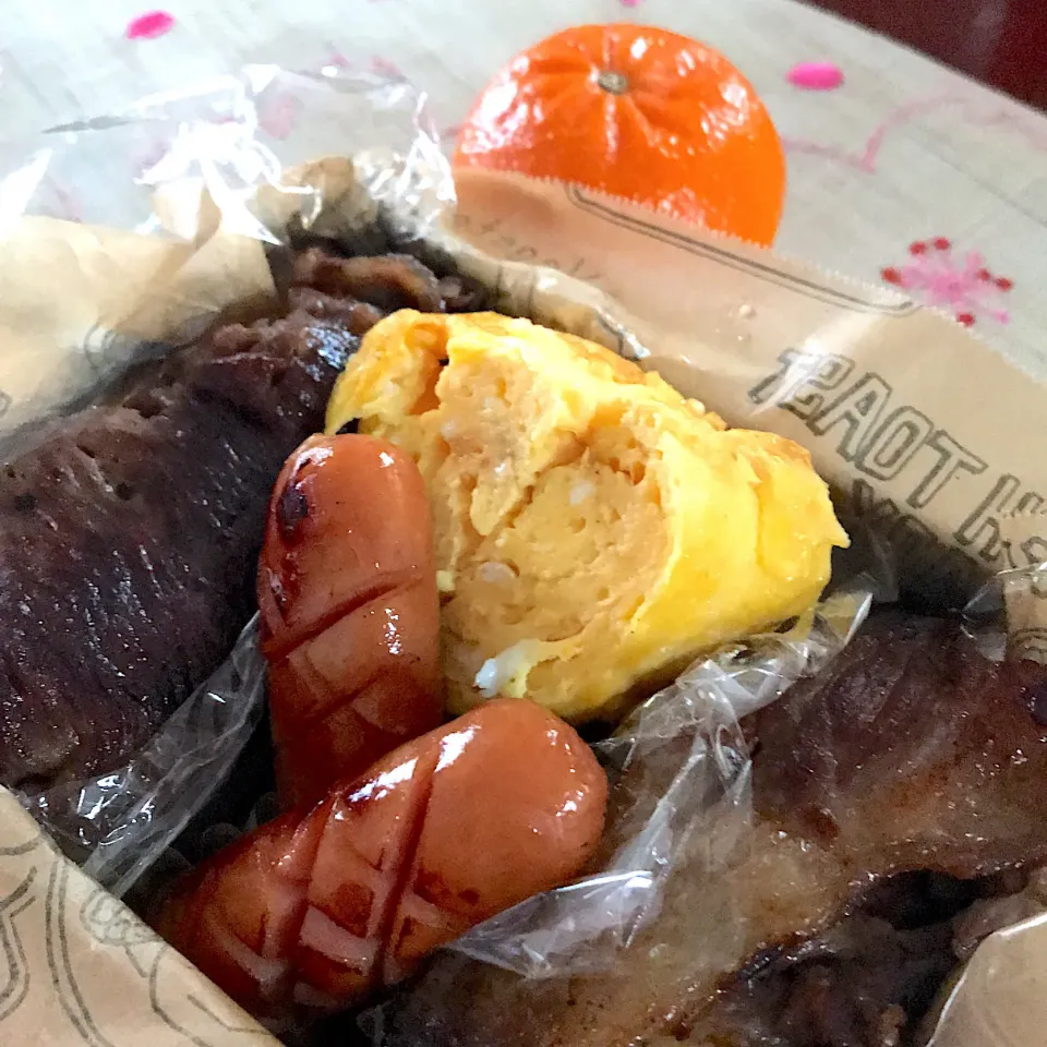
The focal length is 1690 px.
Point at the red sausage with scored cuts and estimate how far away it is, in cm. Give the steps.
Location: (393, 863)
Endpoints: (196, 964), (592, 758)
Size in the image = sqrt((592 - 196)^2 + (964 - 758)^2) = 446 px
True size ≈ 5.3 cm
Distance from the camera = focal length * true size / size in the image = 1690 * 5.3 / 446 = 20.1 cm
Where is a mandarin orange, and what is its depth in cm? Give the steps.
Location: (634, 127)
Endpoints: (486, 87), (784, 166)
Size in the image = sqrt((784 - 486)^2 + (166 - 87)^2) = 308 px
True size ≈ 5.3 cm
Distance from the camera = focal length * true size / size in the image = 1690 * 5.3 / 308 = 29.1 cm
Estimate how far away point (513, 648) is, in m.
0.224
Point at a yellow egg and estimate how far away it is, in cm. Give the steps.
Location: (585, 510)
Endpoints: (349, 366), (772, 624)
Size in the image = sqrt((772 - 349)^2 + (624 - 366)^2) = 495 px
True size ≈ 6.7 cm
Distance from the camera = focal length * true size / size in the image = 1690 * 6.7 / 495 = 22.9 cm
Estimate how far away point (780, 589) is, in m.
0.229
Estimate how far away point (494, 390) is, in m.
0.231
